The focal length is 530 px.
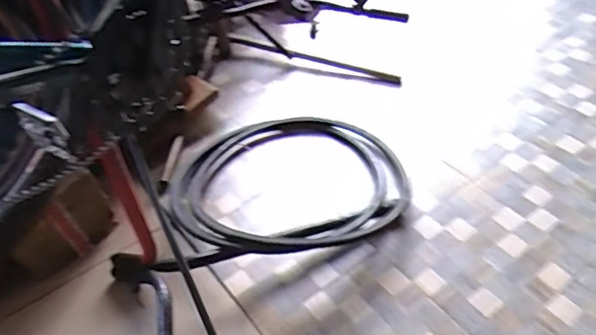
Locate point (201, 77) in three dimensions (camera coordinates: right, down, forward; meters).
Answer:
(-0.366, -0.337, 1.982)

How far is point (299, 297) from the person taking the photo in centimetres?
139.1

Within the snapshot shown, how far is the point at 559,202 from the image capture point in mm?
1522

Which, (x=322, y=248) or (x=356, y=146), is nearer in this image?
(x=322, y=248)

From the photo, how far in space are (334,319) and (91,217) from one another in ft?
2.568

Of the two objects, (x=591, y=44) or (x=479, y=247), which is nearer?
(x=479, y=247)

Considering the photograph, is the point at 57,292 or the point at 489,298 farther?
the point at 57,292

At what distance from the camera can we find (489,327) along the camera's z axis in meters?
1.298

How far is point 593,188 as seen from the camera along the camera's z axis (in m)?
1.547

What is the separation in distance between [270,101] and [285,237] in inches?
29.74

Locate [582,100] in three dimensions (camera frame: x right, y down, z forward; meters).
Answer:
(0.976, -0.230, 1.805)

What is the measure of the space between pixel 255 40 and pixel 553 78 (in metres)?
1.153

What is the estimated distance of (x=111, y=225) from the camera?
1.657m

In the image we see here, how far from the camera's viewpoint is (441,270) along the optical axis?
1415 mm

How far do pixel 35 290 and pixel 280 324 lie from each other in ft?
2.393

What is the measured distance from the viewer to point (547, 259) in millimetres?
1410

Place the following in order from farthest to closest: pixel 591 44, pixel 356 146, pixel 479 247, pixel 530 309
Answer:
1. pixel 591 44
2. pixel 356 146
3. pixel 479 247
4. pixel 530 309

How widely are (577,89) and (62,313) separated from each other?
1.803 meters

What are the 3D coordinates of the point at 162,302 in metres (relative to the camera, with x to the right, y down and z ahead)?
(-0.330, 0.328, 1.283)

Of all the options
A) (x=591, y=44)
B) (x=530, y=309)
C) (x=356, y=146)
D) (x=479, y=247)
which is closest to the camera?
(x=530, y=309)

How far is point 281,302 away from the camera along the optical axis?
4.547 feet

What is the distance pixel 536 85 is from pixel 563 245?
26.79 inches

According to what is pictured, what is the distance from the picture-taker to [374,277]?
4.598 feet
